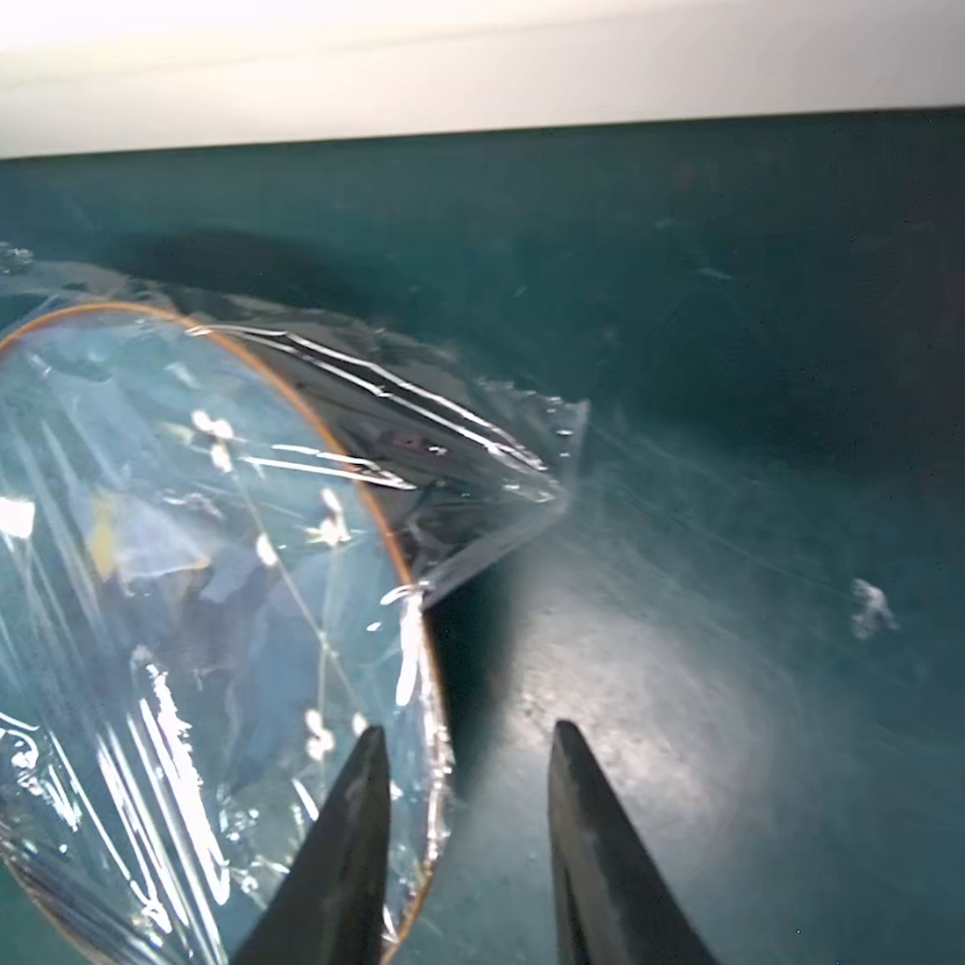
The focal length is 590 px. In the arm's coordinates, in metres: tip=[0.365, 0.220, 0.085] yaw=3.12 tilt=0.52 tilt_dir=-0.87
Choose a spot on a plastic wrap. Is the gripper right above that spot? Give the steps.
Plastic wrap: pixel (171, 496)
Spot straight below the gripper: (552, 619)
Error right in the picture ≈ -0.104 m
Error up in the picture ≈ 0.031 m
Picture right, in the arm's axes = (cos(yaw), sin(yaw)) = (cos(3.12), sin(3.12)) = (-1.000, 0.022)
Picture up, in the arm's axes = (-sin(yaw), cos(yaw)) = (-0.022, -1.000)
Move = error right × picture right + error up × picture up = -0.104 × (-1.000, 0.022) + 0.031 × (-0.022, -1.000) = (0.103, -0.033) m
Goal = tip + move = (0.365, 0.220) + (0.103, -0.033) = (0.468, 0.187) m
Length of the move = √(0.103² + (-0.033)²) = 0.108 m
Lined up (within 0.02 m)? 0.108 ≥ 0.02, so no
